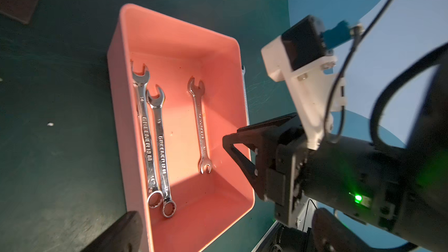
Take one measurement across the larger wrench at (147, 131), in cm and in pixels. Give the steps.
Real size ~ 16.2 cm
Opposite edges: (141, 75), (157, 206)
Size in pixels = sqrt((157 - 141)**2 + (206 - 75)**2) = 132 px
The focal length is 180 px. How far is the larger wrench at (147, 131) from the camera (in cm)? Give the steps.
Distance from the camera = focal length * real size / size in pixels = 180 * 16.2 / 132 = 22.1 cm
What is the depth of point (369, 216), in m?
0.12
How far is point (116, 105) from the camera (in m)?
0.19
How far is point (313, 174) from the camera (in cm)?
13.9
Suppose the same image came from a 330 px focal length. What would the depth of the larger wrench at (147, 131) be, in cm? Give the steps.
Distance from the camera = focal length * real size / size in pixels = 330 * 16.2 / 132 = 40.5 cm
